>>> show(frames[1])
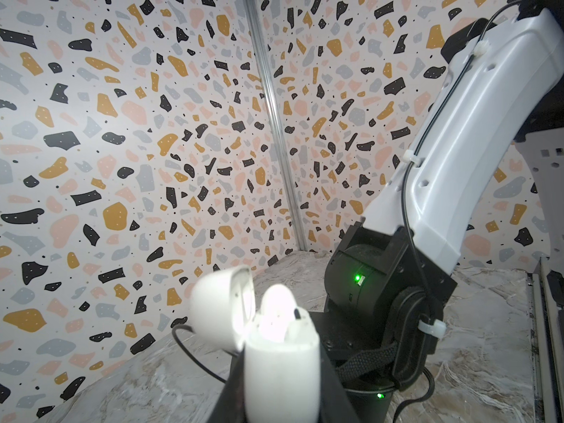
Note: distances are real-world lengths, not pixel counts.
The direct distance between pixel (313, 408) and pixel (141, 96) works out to 30.5 inches.
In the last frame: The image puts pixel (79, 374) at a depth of 20.7 inches.
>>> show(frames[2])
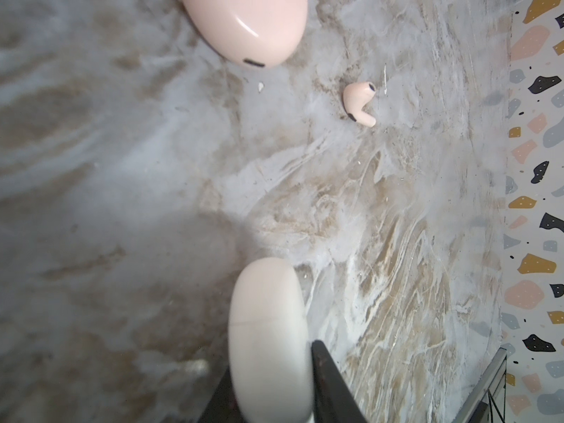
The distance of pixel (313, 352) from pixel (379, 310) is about 3.9 inches.
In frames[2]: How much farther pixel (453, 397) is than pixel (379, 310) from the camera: 4.4 inches.
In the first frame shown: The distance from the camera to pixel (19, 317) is 18.4 inches.
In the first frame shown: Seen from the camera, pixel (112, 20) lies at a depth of 23.8 inches.
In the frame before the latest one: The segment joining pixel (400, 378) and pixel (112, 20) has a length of 33.9 inches.
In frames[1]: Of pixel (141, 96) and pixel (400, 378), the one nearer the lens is pixel (400, 378).
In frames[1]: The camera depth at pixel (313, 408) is 2.3 inches.
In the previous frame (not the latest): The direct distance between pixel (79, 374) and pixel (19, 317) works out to 6.8 inches.
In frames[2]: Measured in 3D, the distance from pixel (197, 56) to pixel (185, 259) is 2.6 inches.
